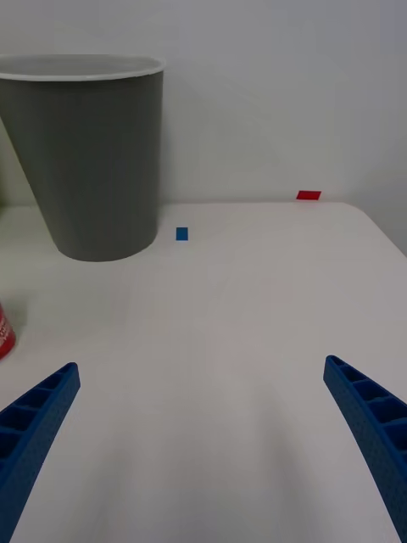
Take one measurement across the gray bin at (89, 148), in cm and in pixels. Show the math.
Actual size: about 28.3 cm
Edge pixels: (81, 55), (81, 260)
Size in pixels = 260 - 55 = 205 px
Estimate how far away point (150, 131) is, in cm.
39.4
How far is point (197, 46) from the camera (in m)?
0.46
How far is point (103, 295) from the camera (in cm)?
41.2
